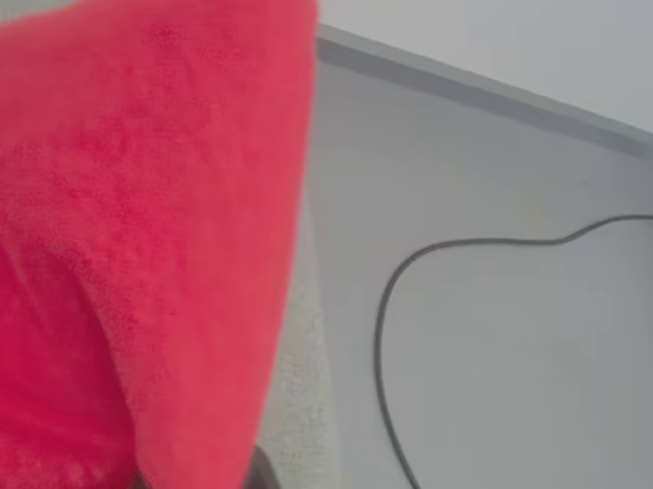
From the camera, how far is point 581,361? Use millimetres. 718
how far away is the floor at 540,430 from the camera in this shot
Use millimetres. 658
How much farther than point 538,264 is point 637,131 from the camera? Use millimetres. 176
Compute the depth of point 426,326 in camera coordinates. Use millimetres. 635
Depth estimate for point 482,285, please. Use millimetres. 688
